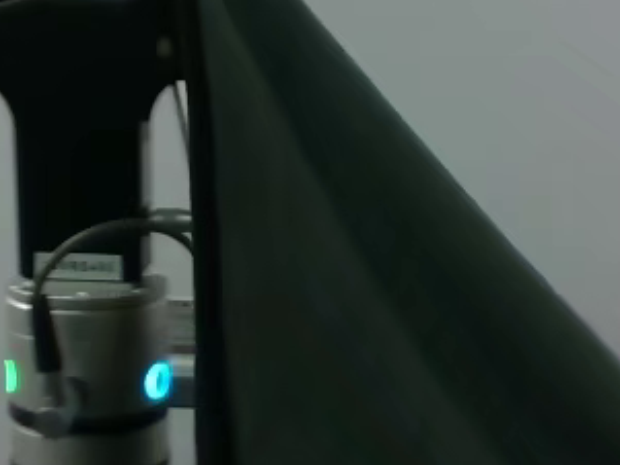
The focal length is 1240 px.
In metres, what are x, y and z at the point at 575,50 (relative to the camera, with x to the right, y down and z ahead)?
(0.162, -0.111, 0.769)

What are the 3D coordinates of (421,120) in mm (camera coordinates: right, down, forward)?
(67, -67, 748)

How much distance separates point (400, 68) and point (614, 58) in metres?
0.136

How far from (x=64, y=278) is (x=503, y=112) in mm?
394

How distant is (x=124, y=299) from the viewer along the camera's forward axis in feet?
1.415

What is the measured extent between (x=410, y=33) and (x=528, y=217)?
5.15 inches

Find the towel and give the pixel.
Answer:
[392,387]

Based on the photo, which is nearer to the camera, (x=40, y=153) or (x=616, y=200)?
(x=40, y=153)

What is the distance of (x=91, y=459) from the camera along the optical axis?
0.432 meters

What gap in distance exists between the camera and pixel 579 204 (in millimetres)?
759

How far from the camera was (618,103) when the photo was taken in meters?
0.770

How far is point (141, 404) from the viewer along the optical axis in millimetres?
438

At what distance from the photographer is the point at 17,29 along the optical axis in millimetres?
423

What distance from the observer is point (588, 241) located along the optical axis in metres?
0.758

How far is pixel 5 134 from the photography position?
728 mm

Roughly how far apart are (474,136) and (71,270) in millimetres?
376

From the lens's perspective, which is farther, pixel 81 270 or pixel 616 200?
pixel 616 200
